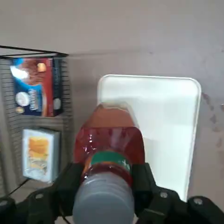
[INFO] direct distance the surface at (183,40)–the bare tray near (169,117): 19.3 cm
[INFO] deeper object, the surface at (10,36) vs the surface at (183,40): the surface at (10,36)
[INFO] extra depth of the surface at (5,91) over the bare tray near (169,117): 11.6 cm
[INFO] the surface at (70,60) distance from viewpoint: 51.3 cm
